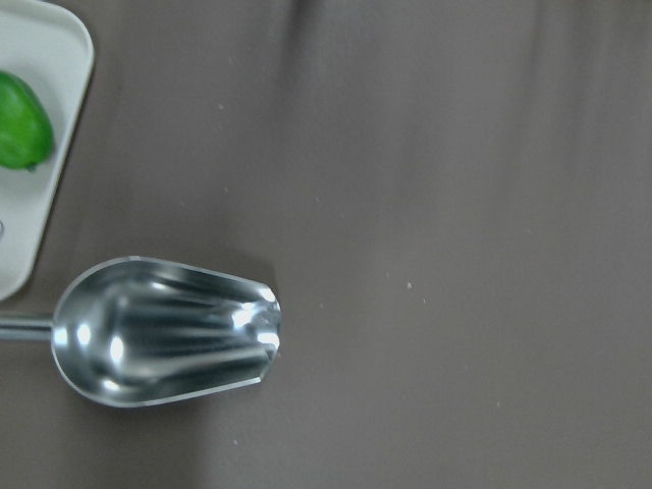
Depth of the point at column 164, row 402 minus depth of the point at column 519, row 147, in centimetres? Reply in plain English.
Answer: Around -6.2 centimetres, I think.
